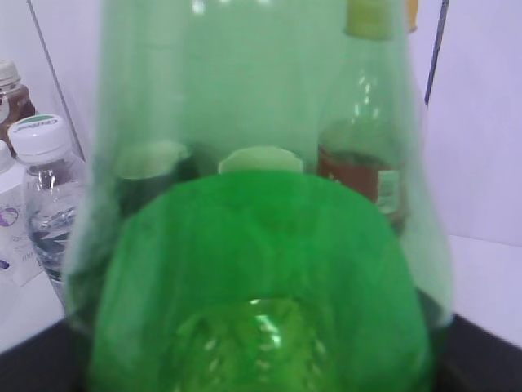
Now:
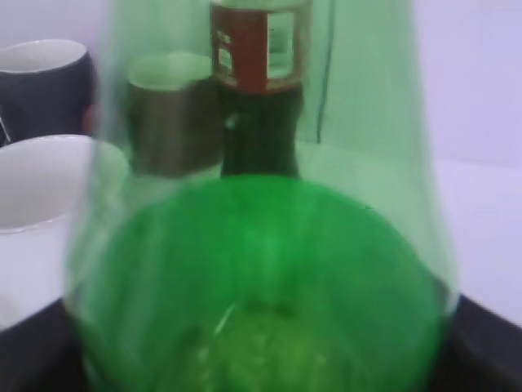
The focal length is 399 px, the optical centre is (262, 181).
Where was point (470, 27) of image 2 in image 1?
out of view
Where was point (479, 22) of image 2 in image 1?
out of view
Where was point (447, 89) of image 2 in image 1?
out of view
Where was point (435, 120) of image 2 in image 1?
out of view
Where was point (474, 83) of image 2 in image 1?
out of view
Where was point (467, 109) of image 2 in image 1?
out of view
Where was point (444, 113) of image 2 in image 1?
out of view
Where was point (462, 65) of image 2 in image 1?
out of view
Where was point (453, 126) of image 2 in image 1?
out of view
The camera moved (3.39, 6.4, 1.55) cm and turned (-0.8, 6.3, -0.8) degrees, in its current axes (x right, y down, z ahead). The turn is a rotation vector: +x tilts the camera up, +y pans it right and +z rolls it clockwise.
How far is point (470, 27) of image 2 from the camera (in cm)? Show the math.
Same point in image 1: out of view, so can't triangulate
Depth by eye ≈ 31.1 cm
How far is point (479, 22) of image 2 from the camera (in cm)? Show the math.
Same point in image 1: out of view, so can't triangulate
Depth by eye ≈ 30.6 cm
